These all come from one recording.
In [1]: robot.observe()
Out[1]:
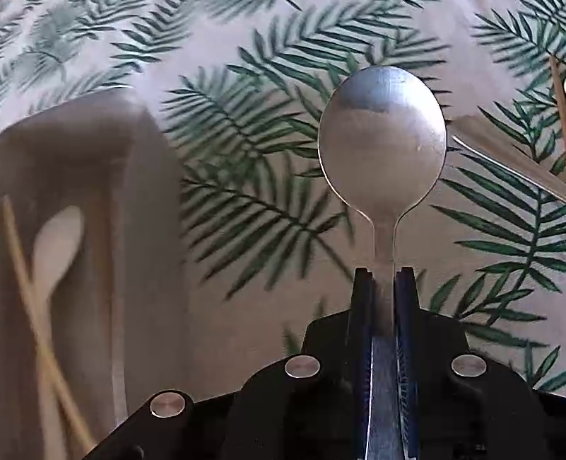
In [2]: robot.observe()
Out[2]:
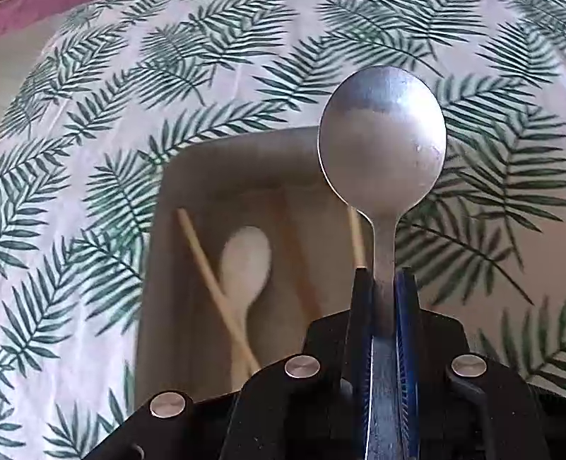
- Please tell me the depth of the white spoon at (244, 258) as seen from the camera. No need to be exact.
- 25 cm
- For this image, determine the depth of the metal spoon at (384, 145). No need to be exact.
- 14 cm
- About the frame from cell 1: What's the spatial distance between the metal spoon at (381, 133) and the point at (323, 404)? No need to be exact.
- 10 cm
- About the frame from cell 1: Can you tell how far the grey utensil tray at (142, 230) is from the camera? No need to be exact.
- 17 cm
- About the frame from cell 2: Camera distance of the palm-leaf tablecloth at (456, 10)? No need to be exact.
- 38 cm
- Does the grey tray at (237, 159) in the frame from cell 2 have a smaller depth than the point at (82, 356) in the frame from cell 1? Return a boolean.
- False
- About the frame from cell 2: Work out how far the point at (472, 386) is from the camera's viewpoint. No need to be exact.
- 7 cm
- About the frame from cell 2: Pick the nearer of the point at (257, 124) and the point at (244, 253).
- The point at (244, 253)
